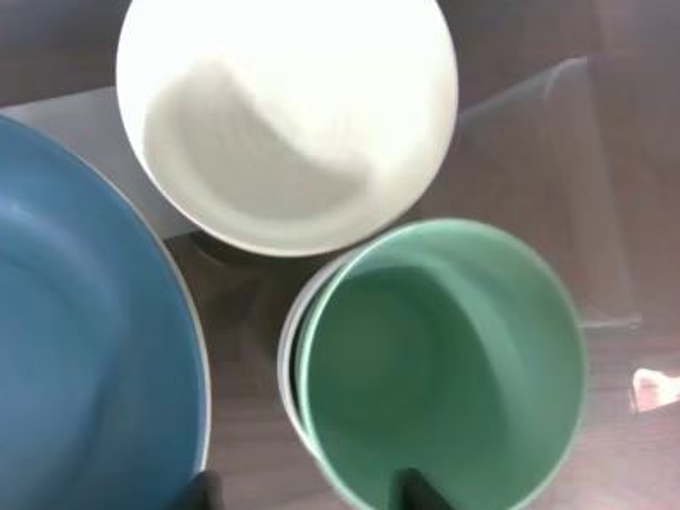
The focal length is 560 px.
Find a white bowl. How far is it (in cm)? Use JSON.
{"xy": [286, 85], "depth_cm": 23.3}
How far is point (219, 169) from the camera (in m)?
0.233
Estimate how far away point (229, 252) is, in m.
0.258
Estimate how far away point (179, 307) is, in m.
0.192
